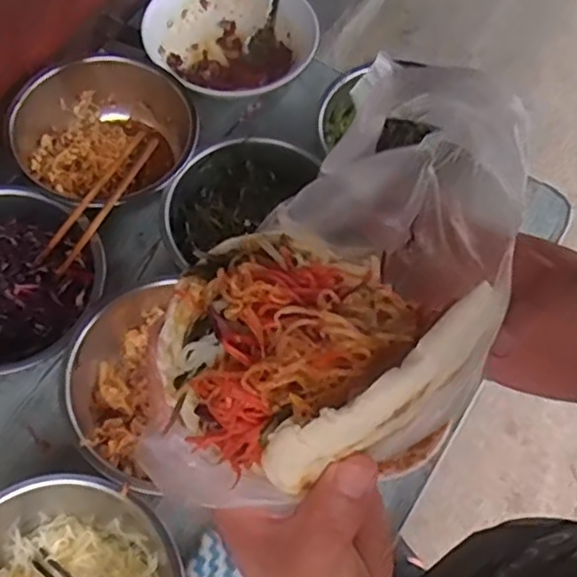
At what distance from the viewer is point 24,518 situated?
24.20 inches

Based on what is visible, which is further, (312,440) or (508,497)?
(508,497)

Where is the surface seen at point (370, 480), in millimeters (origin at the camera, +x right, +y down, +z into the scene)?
(33, 76, 270)

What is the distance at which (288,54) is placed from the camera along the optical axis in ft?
2.873

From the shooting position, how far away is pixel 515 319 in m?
0.338

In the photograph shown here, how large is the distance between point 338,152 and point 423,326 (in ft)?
0.278

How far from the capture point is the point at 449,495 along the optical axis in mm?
1457

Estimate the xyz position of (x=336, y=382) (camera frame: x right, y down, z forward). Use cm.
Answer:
(1.9, 3.7, 26.5)

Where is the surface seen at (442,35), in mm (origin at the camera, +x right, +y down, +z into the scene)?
(503, -826, 2206)

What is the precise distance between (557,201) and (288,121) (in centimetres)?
36.5

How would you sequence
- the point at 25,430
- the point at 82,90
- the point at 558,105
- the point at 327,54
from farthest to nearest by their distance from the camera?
the point at 558,105 → the point at 327,54 → the point at 82,90 → the point at 25,430

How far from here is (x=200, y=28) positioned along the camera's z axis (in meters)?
0.904

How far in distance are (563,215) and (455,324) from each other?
0.701 metres

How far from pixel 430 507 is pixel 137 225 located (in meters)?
0.971

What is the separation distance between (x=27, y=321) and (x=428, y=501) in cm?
102.5

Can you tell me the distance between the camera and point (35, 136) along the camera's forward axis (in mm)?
805

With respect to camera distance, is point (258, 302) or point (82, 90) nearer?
point (258, 302)

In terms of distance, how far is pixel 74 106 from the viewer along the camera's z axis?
2.682 feet

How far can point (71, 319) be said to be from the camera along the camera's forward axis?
71.2 centimetres

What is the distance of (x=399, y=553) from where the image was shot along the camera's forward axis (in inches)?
52.69

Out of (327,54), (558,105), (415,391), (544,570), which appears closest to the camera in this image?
(415,391)

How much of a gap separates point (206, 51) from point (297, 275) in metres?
0.693

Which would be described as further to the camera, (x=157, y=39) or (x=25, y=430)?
(x=157, y=39)
